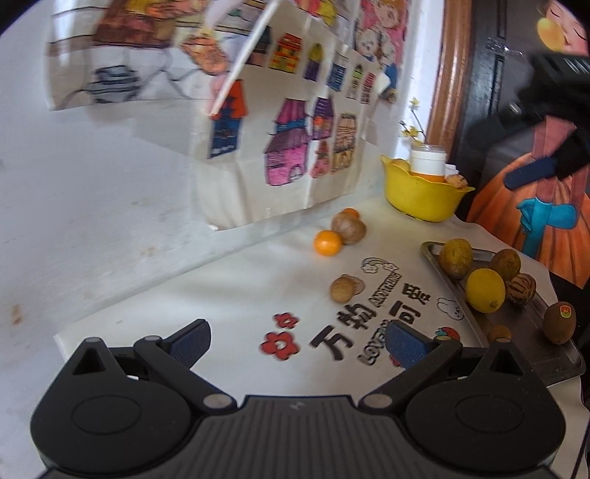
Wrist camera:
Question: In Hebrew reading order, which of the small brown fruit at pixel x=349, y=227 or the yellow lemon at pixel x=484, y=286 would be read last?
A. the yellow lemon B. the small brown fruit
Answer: B

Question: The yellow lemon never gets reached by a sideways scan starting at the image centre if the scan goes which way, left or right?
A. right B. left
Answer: B

